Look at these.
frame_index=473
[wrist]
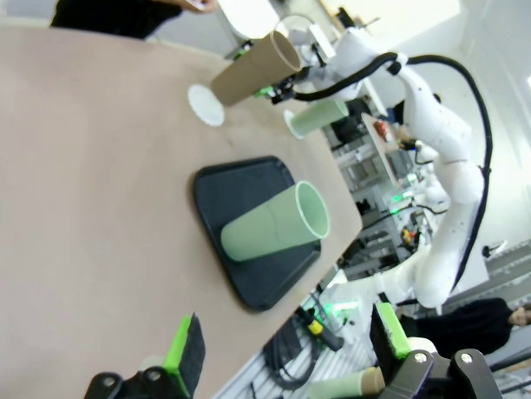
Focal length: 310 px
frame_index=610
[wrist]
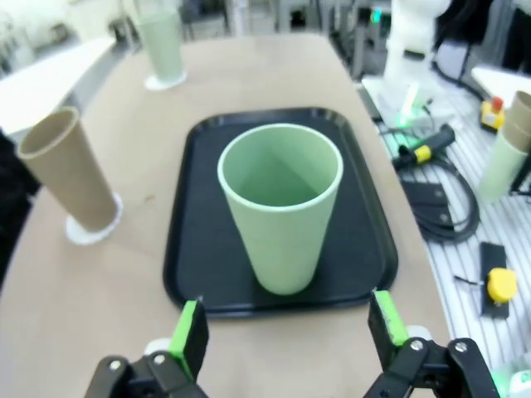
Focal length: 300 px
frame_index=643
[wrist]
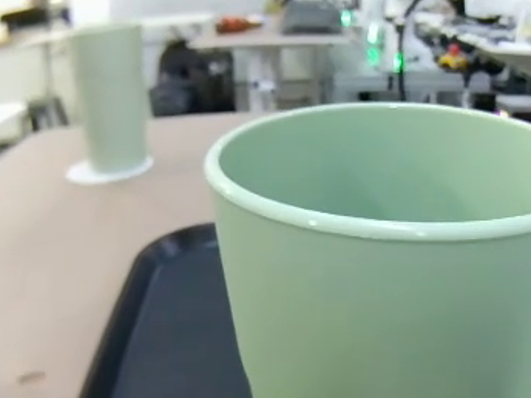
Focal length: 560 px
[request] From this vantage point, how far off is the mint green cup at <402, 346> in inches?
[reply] 3.4 inches.
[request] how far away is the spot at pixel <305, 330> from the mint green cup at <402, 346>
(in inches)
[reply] 0.7 inches.
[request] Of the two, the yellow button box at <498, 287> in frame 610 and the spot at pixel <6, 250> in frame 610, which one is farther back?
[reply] The spot at pixel <6, 250> in frame 610.
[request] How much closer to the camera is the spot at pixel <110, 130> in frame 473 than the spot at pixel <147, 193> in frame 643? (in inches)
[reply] 5.5 inches.
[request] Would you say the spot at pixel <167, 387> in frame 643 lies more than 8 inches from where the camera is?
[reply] Yes.
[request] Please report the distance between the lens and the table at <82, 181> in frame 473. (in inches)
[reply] 13.7 inches.
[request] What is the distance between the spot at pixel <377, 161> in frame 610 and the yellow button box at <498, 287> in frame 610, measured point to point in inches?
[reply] 12.1 inches.
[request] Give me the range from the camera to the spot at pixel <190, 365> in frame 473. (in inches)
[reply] 4.1 inches.
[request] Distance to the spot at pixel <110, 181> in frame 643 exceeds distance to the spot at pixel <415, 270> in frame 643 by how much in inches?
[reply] 20.1 inches.
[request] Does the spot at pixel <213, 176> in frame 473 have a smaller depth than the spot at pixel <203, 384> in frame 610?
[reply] No.
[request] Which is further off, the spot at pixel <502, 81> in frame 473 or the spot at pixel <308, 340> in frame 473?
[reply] The spot at pixel <502, 81> in frame 473.
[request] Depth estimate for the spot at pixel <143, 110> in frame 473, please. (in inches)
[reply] 18.6 inches.
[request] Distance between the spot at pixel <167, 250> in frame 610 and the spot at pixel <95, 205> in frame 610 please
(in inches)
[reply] 4.6 inches.
